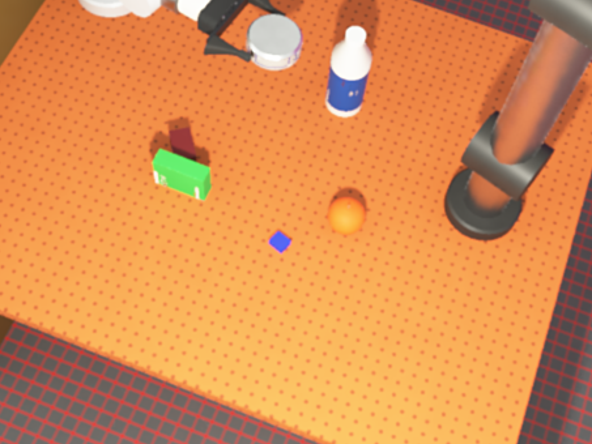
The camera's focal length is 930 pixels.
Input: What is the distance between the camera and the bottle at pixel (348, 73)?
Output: Around 1.45 m.
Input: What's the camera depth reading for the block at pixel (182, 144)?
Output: Around 1.48 m.
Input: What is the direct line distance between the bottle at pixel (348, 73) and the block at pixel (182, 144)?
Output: Around 0.29 m.
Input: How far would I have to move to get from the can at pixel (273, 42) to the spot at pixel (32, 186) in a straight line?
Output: Around 0.45 m.
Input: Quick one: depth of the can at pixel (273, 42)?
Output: Around 1.38 m.
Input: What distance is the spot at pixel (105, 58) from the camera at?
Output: Around 1.59 m.
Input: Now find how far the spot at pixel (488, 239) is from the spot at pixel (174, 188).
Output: Around 0.50 m.
